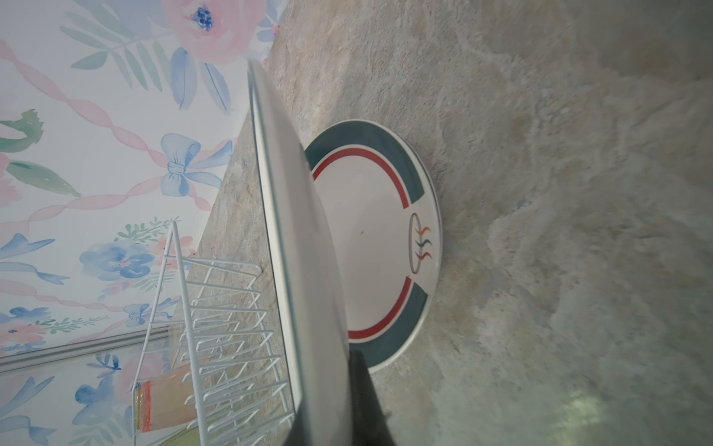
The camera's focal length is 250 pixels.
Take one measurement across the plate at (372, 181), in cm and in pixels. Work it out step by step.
Physical size: about 14.6 cm
Opposite edges: (358, 120), (409, 344)
Size in the image = sqrt((409 - 358)^2 + (344 - 120)^2) = 230 px
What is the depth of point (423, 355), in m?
0.172
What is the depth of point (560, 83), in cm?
12.5
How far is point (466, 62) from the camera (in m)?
0.159
